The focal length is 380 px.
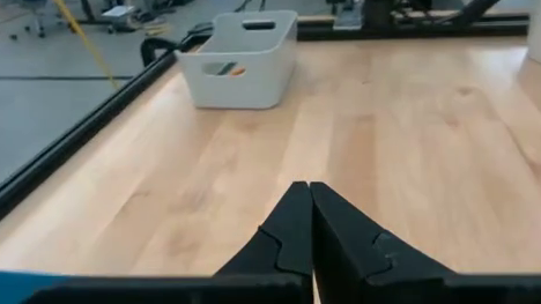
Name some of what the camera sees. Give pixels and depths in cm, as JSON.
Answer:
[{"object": "bin", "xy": [239, 81], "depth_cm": 46.7}]

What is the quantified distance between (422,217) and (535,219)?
0.089 metres

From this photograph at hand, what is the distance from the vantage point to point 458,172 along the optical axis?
35.8 centimetres

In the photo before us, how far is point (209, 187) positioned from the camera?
38.0 cm

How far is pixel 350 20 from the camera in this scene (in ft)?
2.383

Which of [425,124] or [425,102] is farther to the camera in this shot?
[425,102]

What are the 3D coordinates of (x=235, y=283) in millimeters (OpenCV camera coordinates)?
(-3, 12, 35)

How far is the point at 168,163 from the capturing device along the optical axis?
423 mm

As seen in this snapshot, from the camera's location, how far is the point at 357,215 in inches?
3.22

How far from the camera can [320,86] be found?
549mm

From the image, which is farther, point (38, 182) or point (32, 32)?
point (32, 32)

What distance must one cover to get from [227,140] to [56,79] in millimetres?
3282

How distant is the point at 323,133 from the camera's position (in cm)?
44.2

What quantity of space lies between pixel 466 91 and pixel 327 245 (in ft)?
1.601

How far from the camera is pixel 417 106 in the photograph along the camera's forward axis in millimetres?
468

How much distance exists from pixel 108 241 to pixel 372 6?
1.944ft

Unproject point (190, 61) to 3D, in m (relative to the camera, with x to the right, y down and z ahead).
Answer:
(-0.100, -0.112, 0.462)

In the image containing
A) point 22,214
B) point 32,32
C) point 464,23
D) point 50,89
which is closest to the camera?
point 22,214
